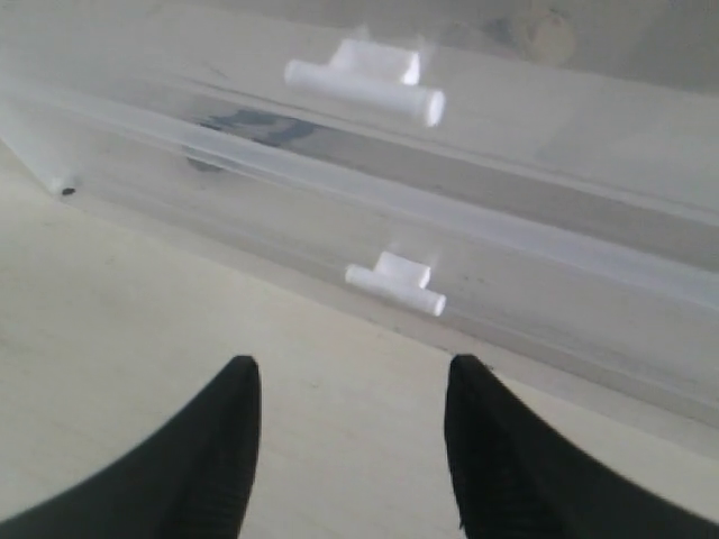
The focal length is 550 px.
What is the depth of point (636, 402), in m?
0.166
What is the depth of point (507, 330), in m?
0.182
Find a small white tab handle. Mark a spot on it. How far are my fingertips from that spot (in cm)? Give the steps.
Where the fingertips would meet: at (355, 392), depth ~ 12.0 cm
Small white tab handle: at (398, 280), depth ~ 15.8 cm
Forward = object depth - fingertip depth = 15.8 - 12.0 = 3.8 cm
Right of the fingertips ~ 1.2 cm
Down from the fingertips ~ -2.2 cm
Straight-line distance = sqrt(forward**2 + right**2 + down**2) = sqrt(3.8**2 + 1.2**2 + (-2.2)**2) = 4.6 cm
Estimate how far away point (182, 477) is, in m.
0.072
